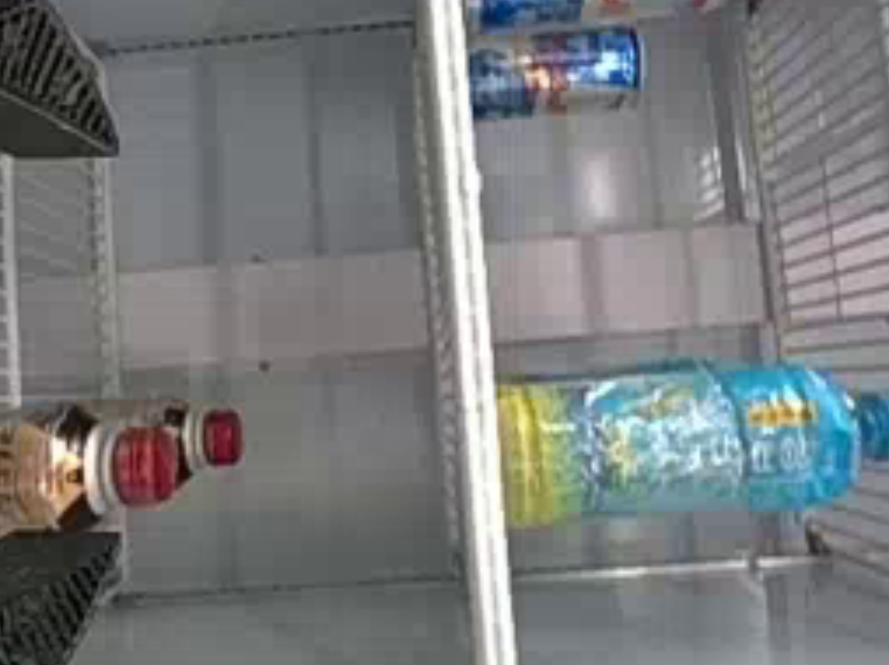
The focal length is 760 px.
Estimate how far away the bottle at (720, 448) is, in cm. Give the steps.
Actual size ≈ 6.2 cm
Edge pixels: (715, 368), (724, 505)
Apparent size = sqrt((724 - 715)^2 + (505 - 368)^2) = 137 px
Depth = focal length * actual size / apparent size = 760 * 6.2 / 137 = 34.4 cm
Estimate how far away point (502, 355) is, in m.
0.65
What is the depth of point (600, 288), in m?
0.64
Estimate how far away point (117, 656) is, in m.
0.49
